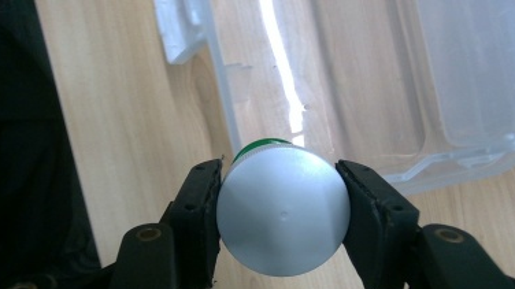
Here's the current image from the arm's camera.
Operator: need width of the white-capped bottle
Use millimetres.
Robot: roughly 39 mm
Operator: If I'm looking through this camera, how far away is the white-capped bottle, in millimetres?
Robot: roughly 86 mm
